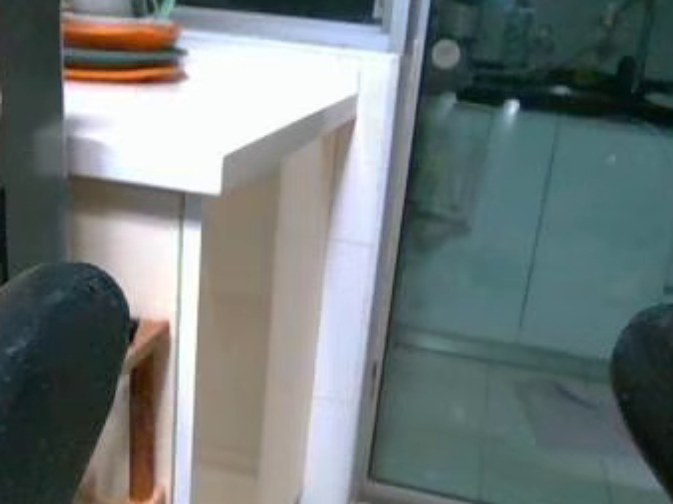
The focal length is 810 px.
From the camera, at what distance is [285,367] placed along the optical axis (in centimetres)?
103.1

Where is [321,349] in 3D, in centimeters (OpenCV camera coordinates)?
(-2.1, 14.2, 118.1)

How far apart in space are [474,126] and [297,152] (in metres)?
0.38

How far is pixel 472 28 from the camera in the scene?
1164mm

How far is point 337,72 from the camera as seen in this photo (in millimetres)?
1089

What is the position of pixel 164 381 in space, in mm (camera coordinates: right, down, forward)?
(-154, 117, 725)

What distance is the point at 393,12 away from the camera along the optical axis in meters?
1.09

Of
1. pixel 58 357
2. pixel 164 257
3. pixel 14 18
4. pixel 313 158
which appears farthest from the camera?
pixel 313 158

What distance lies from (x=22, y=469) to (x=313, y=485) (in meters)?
1.22

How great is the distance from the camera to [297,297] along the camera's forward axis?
103.2 cm

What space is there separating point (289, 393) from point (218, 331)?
1.077 ft

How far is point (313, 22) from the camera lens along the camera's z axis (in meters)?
1.11

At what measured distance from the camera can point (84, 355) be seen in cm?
8.8

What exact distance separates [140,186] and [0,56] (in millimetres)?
238

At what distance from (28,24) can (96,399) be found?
0.44 m

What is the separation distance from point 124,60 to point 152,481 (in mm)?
489

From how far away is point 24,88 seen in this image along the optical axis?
479 mm

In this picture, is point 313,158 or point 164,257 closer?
point 164,257

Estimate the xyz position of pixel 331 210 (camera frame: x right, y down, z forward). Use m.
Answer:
(-0.006, -0.057, 1.127)

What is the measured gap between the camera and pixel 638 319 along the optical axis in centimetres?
9.8

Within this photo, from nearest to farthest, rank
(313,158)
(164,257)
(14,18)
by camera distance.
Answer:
1. (14,18)
2. (164,257)
3. (313,158)

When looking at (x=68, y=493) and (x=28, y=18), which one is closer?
(x=68, y=493)

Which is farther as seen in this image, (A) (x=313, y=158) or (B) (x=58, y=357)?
(A) (x=313, y=158)
